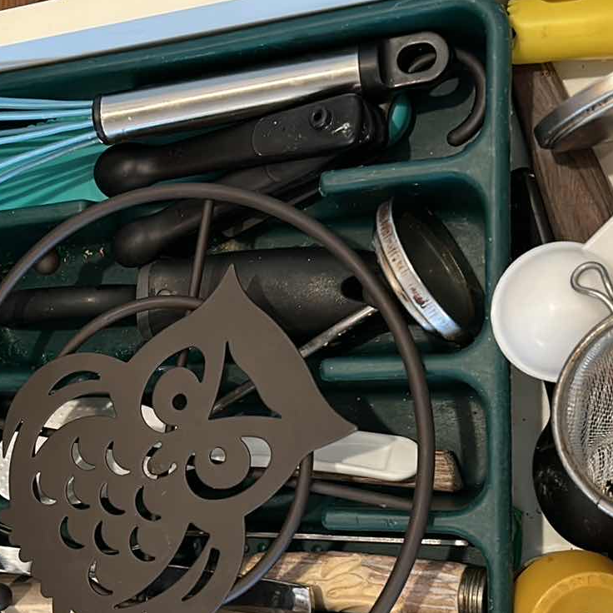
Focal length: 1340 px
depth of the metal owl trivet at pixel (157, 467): 47.8 centimeters
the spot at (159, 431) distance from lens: 47.9 centimeters
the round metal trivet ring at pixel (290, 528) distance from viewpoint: 45.8 centimeters
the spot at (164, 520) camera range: 47.6 centimeters
